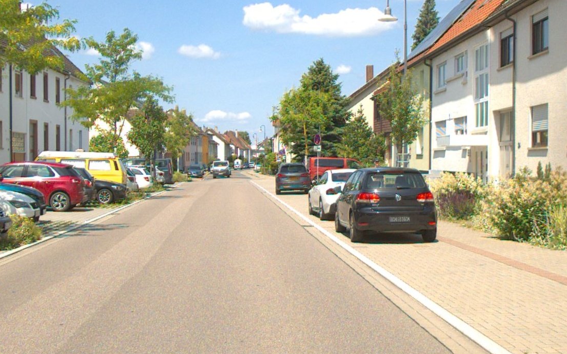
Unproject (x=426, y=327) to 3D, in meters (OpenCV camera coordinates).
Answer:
(1.38, 1.39, 8.13)

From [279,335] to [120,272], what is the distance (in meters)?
5.12

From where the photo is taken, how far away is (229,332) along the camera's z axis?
7612mm

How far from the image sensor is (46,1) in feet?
59.8

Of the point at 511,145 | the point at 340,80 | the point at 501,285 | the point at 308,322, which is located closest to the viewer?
the point at 308,322

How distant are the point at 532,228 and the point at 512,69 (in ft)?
46.3

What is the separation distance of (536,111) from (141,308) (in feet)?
70.8

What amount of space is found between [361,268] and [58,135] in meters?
46.6

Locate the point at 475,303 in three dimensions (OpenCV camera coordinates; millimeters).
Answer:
(2142, 1346, 9386)

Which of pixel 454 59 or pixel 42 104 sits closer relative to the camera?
pixel 454 59

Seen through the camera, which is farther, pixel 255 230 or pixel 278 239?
pixel 255 230

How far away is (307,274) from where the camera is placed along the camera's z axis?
12.0 meters

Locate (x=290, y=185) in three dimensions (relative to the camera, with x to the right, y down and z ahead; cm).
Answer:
(36, 41, 4363)

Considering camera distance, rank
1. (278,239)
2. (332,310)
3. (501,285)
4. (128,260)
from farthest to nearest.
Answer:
(278,239), (128,260), (501,285), (332,310)

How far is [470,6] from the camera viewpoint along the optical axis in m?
42.8

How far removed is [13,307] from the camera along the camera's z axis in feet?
29.8

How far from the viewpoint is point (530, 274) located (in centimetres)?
1178

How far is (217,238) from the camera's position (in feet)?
57.8

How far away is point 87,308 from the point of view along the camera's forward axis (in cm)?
894

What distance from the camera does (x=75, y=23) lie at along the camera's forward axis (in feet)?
64.3

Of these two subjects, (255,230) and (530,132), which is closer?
(255,230)

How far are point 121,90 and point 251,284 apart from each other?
1079 inches

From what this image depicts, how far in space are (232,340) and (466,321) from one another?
8.01 ft
